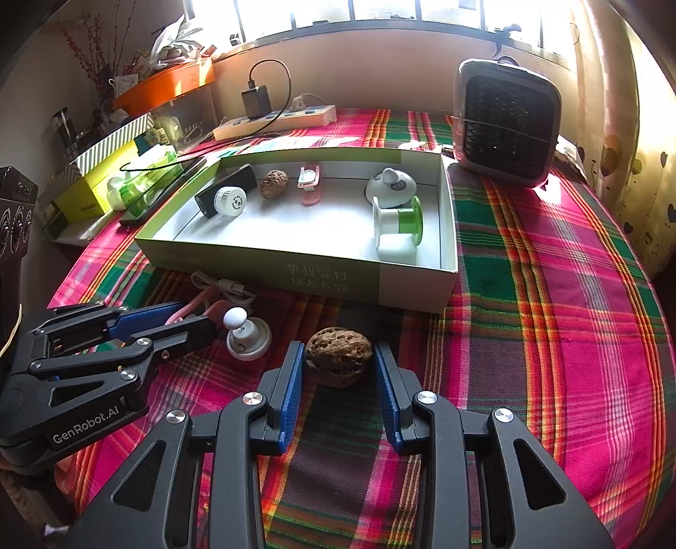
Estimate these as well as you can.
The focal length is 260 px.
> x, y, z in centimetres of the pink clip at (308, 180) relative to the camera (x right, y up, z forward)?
(-2.3, 8.7, 20.7)
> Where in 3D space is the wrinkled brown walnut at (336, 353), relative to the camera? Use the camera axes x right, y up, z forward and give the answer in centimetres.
(0.0, -2.9, 10.4)
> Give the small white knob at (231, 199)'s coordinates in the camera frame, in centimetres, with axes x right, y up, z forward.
(-9.3, 7.5, 21.0)
